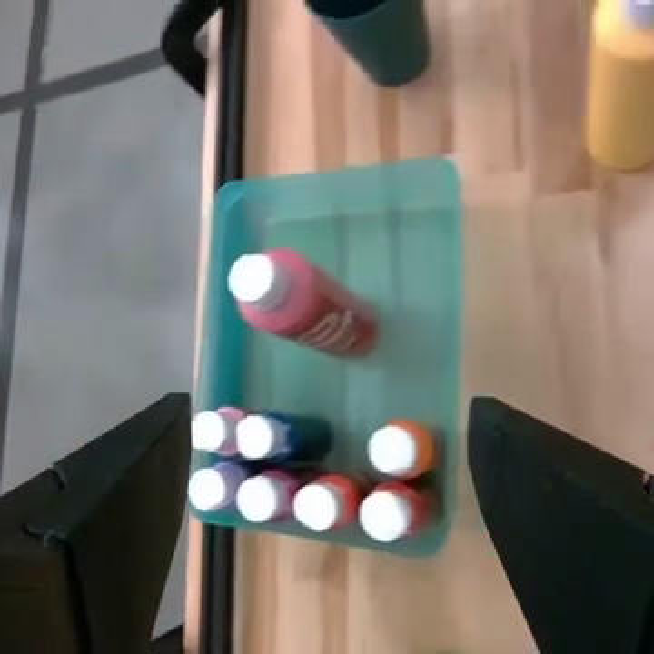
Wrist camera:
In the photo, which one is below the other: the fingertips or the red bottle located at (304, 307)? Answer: The fingertips
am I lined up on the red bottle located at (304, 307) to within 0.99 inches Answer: No
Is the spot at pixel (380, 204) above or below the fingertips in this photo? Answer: Above
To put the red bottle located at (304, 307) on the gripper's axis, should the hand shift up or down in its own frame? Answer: Down
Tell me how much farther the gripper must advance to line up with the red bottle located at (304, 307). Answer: 8.6 inches
